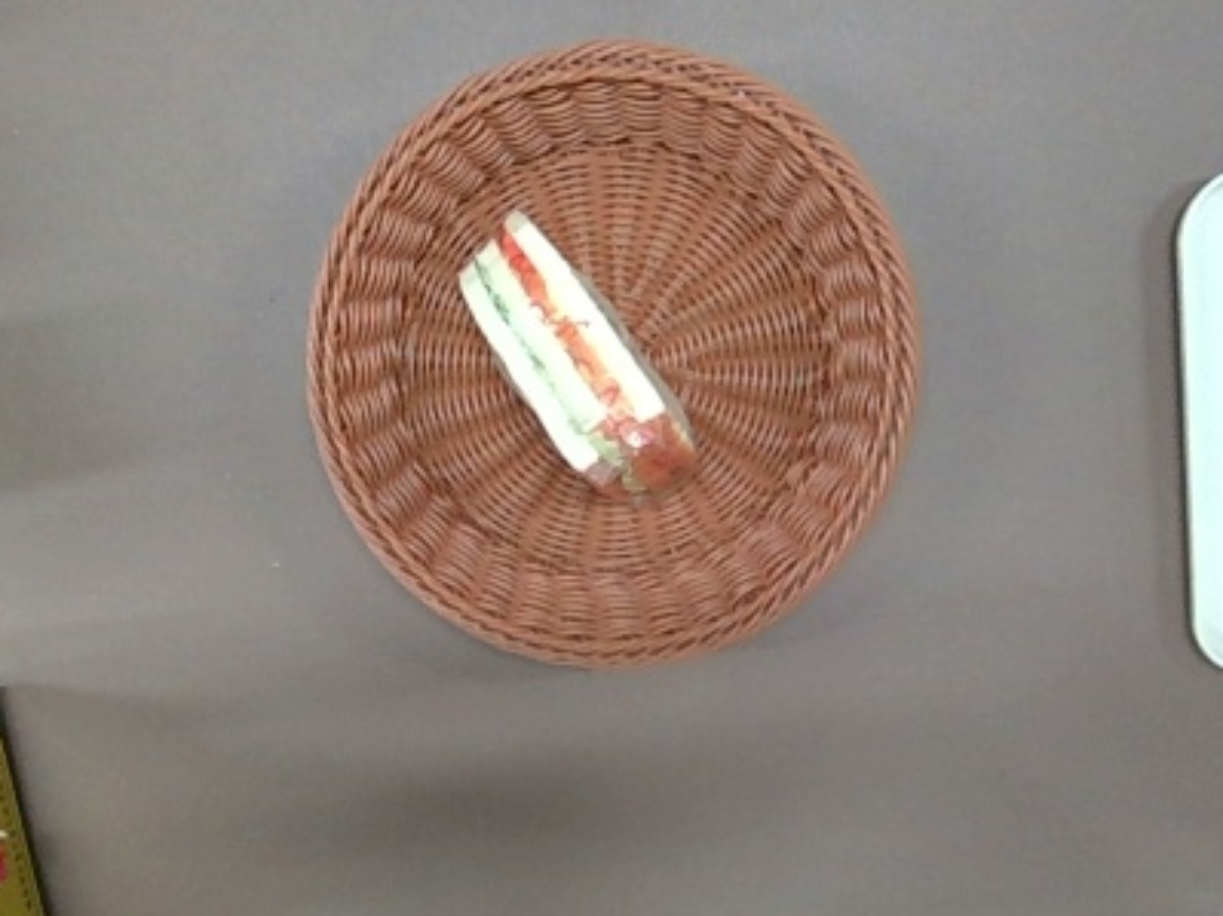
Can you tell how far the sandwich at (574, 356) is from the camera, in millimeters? 522 millimeters.
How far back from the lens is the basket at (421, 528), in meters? 0.610 meters.
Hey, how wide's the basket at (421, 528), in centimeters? 29.3 centimeters.
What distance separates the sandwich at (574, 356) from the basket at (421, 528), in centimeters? 13.7 centimeters.
